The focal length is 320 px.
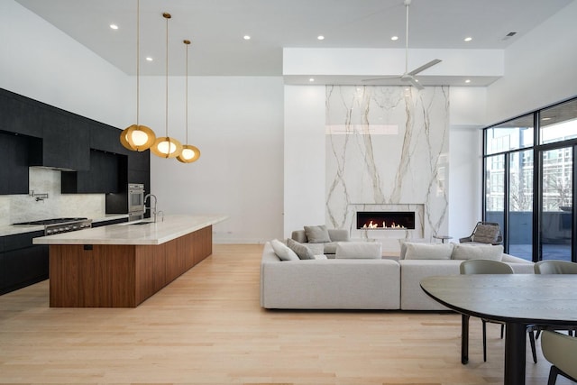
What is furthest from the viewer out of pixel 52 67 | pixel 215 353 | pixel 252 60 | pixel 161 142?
pixel 252 60

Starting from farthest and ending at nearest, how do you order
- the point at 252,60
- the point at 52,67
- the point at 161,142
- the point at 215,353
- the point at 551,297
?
the point at 252,60
the point at 52,67
the point at 161,142
the point at 215,353
the point at 551,297

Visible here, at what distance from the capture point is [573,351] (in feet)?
5.40

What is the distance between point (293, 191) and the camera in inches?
281

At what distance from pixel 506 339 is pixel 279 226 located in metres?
6.36

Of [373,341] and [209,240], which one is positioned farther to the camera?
[209,240]

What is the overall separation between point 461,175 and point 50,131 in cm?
814

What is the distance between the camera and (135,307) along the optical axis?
12.4ft

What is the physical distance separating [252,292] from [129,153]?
485 cm

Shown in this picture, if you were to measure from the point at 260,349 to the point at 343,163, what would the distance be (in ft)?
16.6

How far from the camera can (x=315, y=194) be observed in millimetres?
7156

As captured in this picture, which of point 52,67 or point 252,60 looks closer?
point 52,67

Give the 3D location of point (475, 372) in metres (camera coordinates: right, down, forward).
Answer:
(1.46, 1.40, 2.46)

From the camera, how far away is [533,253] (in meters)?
5.77

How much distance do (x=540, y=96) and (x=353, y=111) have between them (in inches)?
132

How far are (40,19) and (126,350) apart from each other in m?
5.67

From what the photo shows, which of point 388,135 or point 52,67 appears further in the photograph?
point 388,135

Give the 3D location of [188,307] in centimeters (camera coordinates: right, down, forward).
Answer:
(-120, 138, 382)

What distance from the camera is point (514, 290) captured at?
2.21 m

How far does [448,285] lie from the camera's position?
7.54 feet

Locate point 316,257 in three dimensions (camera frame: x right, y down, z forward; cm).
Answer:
(42, 96, 468)

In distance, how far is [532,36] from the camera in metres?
5.68

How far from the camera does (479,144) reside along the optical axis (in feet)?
24.3
